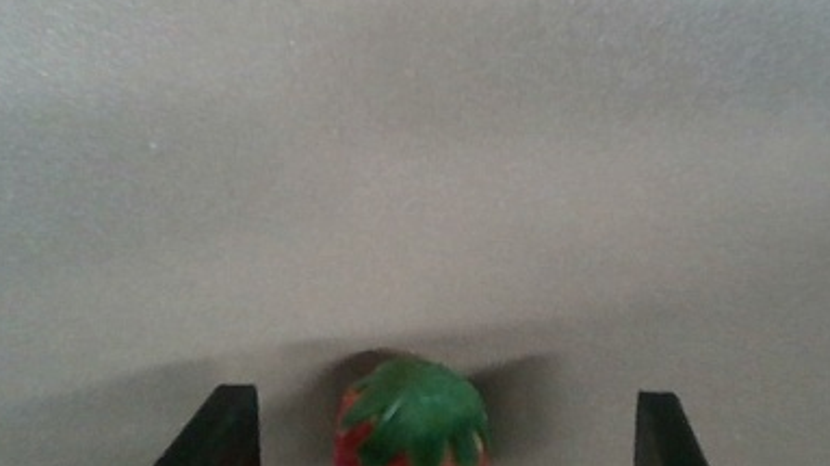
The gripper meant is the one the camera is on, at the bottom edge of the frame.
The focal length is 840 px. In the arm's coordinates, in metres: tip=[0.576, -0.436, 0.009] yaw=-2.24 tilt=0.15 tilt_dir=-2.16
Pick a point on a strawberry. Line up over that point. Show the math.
Strawberry: pixel (412, 421)
Spot straight below the gripper: (446, 454)
Offset right in the image ≈ -0.007 m
Offset up in the image ≈ 0.010 m
Image right, in the arm's axes = (cos(yaw), sin(yaw)) = (cos(-2.24), sin(-2.24)) = (-0.620, -0.784)
Image up, in the arm's axes = (-sin(yaw), cos(yaw)) = (0.784, -0.620)
Move = offset right × image right + offset up × image up = -0.007 × (-0.620, -0.784) + 0.010 × (0.784, -0.620) = (0.012, -0.001) m
New position = tip + move = (0.576, -0.436) + (0.012, -0.001) = (0.588, -0.437) m
Length of the move = √(0.012² + (-0.001)²) = 0.012 m
Already lined up (within 0.02 m)? 0.012 < 0.02, so yes
